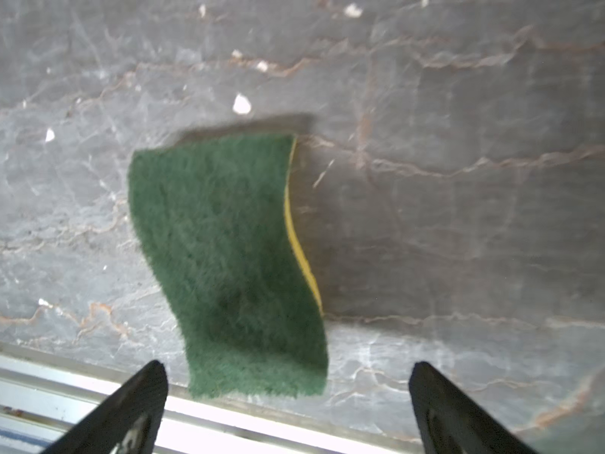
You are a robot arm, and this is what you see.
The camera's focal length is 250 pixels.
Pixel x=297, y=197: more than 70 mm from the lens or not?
Yes.
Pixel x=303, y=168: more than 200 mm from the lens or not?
No.
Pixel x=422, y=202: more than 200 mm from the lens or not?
No.
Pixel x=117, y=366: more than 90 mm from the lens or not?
Yes.
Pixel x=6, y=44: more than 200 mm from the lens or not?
No.
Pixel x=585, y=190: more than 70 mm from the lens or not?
Yes.
